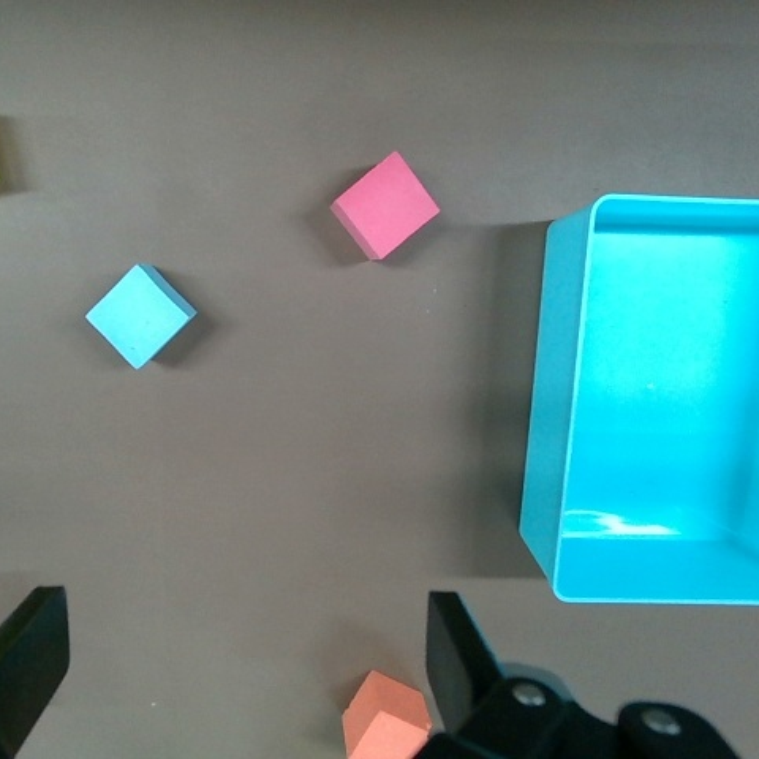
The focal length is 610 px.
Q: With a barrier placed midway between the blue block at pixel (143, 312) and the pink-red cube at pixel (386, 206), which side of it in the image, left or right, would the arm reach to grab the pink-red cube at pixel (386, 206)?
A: right
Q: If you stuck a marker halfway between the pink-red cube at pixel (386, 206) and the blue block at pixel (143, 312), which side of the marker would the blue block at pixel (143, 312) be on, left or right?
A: left
